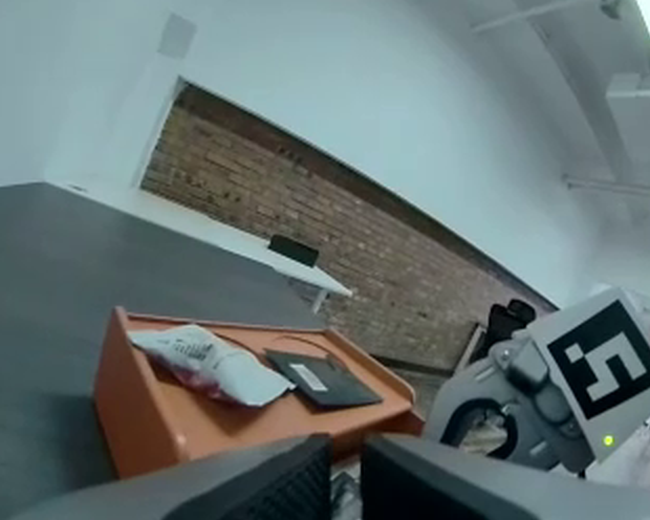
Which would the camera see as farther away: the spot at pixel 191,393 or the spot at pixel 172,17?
The spot at pixel 172,17.
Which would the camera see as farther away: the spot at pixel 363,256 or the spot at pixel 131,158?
The spot at pixel 363,256.
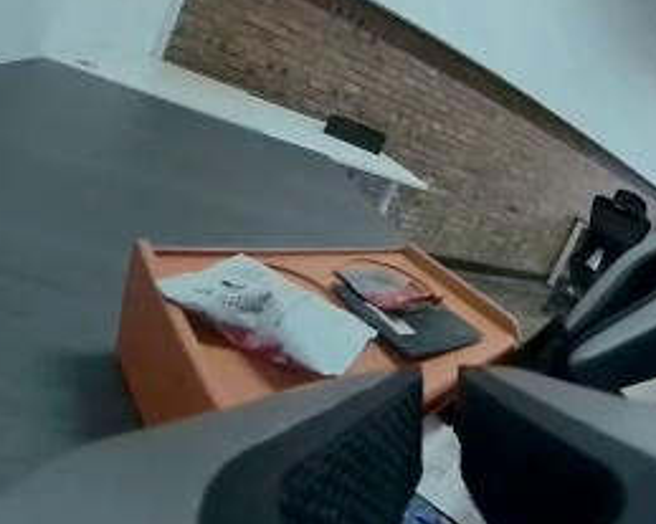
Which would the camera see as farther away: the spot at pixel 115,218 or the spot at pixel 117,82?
The spot at pixel 117,82.
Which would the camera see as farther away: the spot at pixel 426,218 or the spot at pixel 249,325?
The spot at pixel 426,218.
